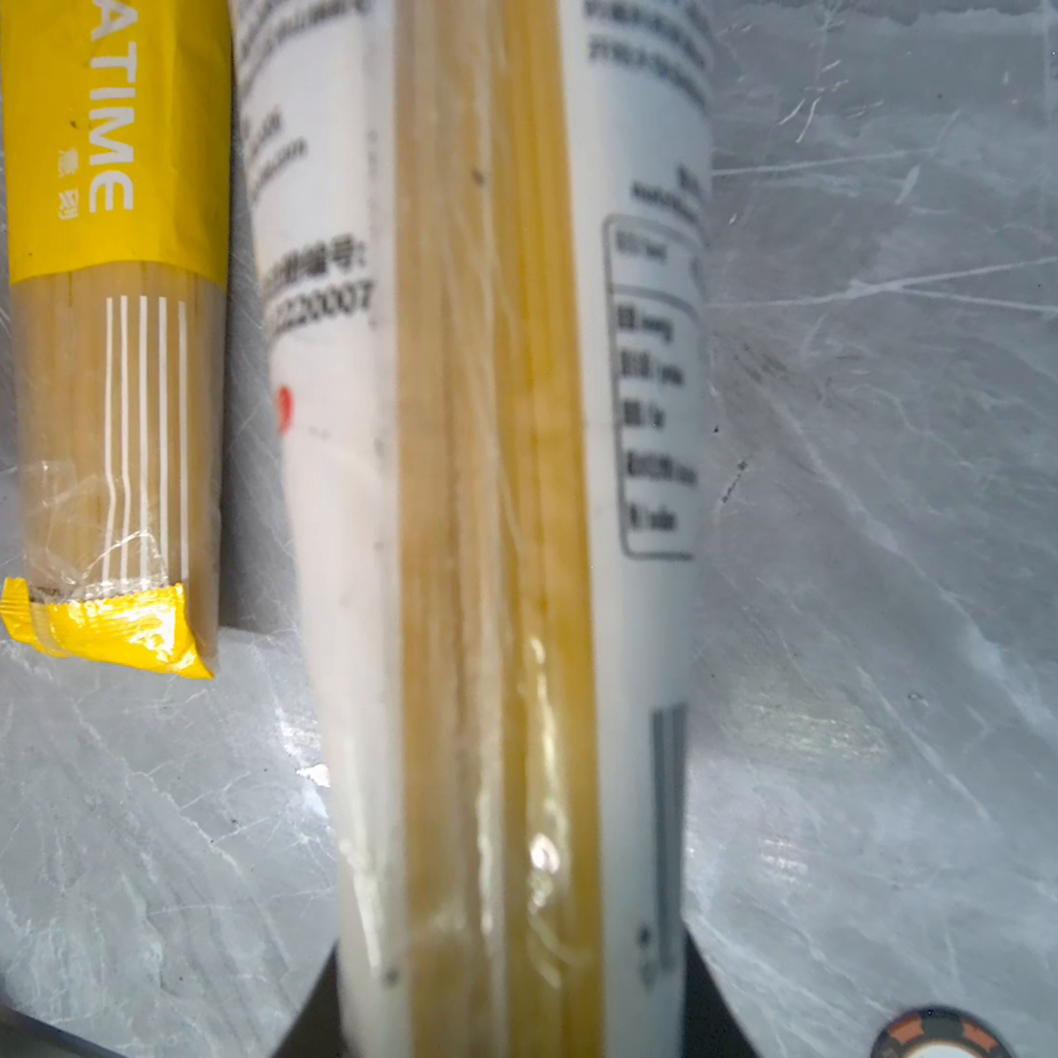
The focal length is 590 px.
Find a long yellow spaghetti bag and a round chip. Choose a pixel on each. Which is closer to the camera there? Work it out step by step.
Long yellow spaghetti bag: at (116, 71), depth ≈ 19.3 cm
Round chip: at (950, 1026), depth ≈ 17.1 cm
Comparison: 17.1 < 19.3
Answer: round chip
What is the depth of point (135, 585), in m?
0.187
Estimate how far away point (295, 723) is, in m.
0.216
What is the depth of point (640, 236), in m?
0.057
